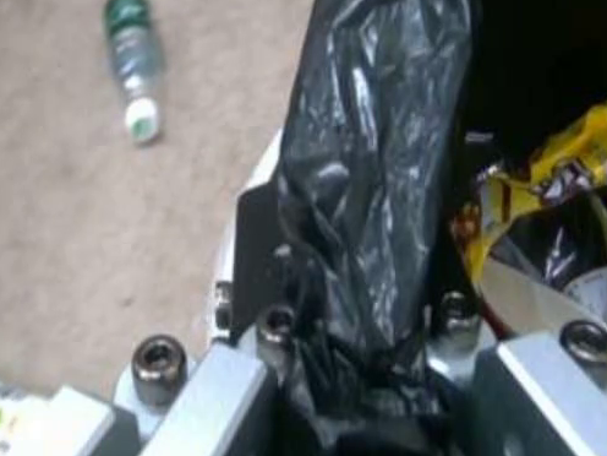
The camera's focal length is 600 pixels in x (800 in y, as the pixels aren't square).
Question: How far is the spot at pixel (147, 197) from me, looking through this camera?
Answer: 0.578 meters

Question: How far is the spot at pixel (296, 151) from me, looking through this camera?
Answer: 0.112 meters

Question: How far is the spot at pixel (26, 189) from me, looking through this camera?
Answer: 0.584 meters

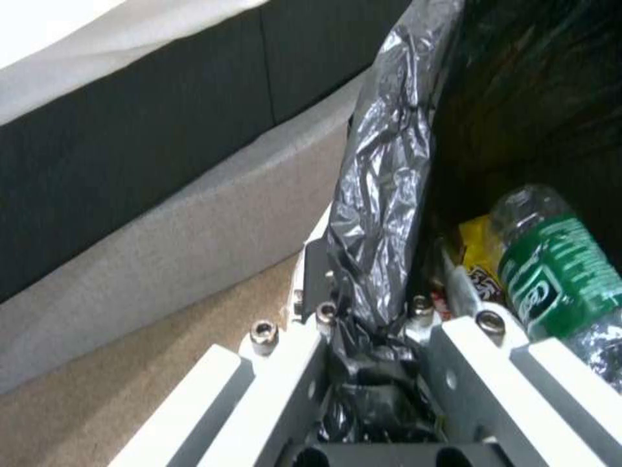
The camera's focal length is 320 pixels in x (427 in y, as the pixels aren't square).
Question: How far is the spot at pixel (145, 50) from me, looking through this camera?
Answer: 0.262 meters

Question: How far is the spot at pixel (168, 47) from me, looking through this camera?
Answer: 0.278 meters

Question: How far is the spot at pixel (67, 87) from me, looking through this camera?
Answer: 0.236 meters

